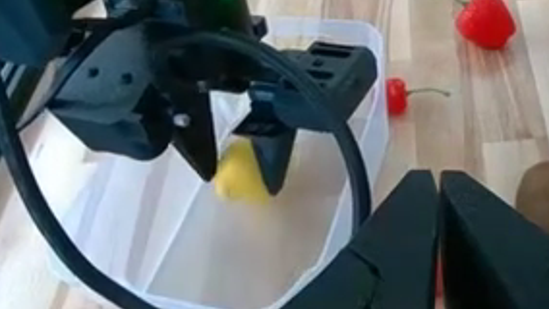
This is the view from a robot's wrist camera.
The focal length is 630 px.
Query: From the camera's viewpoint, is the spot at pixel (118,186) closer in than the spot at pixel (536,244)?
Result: No
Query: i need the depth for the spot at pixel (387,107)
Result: ~446 mm
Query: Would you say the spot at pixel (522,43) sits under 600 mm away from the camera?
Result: Yes
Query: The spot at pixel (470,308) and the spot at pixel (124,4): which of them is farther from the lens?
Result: The spot at pixel (124,4)
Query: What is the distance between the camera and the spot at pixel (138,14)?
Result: ~289 mm
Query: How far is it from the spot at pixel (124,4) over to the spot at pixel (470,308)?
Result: ~252 mm
